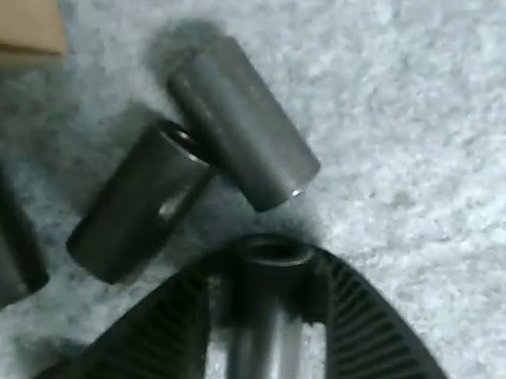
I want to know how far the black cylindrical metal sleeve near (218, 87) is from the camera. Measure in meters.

0.087 meters

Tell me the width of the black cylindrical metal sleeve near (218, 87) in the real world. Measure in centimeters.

1.5 centimeters

